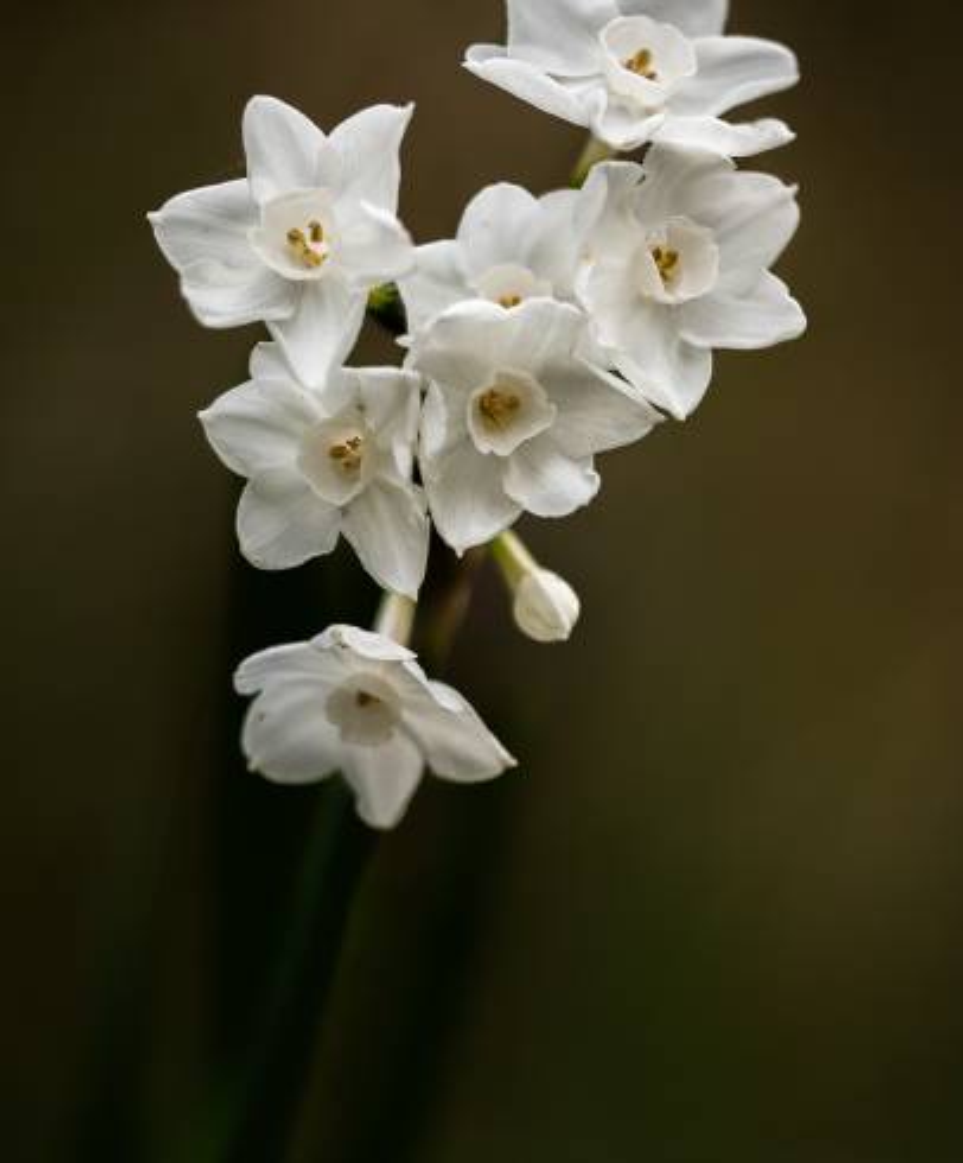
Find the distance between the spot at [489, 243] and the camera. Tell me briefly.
21.9 centimeters.
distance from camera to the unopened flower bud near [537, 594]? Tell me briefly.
That's 24.3 centimeters.
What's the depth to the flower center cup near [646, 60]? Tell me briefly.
Approximately 23.9 centimeters.
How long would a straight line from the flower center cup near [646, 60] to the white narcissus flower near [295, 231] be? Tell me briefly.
About 4.5 centimeters apart.
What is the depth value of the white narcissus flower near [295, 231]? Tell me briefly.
22.9 centimeters from the camera.
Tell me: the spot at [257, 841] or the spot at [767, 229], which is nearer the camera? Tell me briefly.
The spot at [767, 229], by the look of it.
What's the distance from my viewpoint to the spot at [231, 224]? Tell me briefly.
Its depth is about 23.1 centimeters.
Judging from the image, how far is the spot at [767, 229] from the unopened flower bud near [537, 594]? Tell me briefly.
Somewhere around 4.9 centimeters.
